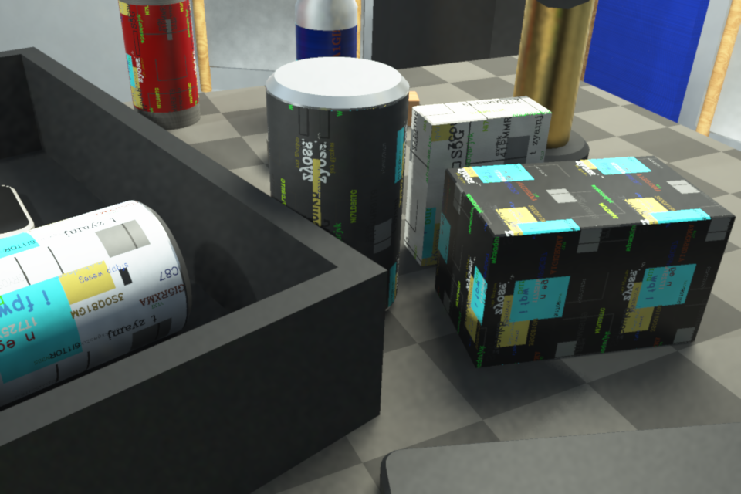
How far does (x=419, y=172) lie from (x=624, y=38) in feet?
6.807

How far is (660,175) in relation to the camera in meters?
0.360

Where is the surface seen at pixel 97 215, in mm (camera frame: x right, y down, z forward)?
(-121, -14, 316)

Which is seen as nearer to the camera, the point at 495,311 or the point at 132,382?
the point at 132,382

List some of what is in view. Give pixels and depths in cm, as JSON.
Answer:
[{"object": "box", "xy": [576, 257], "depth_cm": 31.8}]

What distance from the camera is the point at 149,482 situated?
0.236m

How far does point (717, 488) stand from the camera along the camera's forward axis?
268 millimetres

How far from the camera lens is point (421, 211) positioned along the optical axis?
0.404 m

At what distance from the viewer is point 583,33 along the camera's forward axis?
1.478 ft

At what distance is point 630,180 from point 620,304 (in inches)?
2.49

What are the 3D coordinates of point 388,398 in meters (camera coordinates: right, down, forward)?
(0.008, 0.068, 0.321)

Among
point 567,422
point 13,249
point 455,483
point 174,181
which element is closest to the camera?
point 455,483

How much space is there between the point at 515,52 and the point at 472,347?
1.254 metres

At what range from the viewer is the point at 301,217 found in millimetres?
308

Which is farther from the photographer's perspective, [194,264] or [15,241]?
[194,264]

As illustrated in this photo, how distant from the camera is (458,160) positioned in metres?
0.388

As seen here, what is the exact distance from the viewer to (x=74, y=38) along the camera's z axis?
111.94 inches

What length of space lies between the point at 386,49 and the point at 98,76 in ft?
5.153
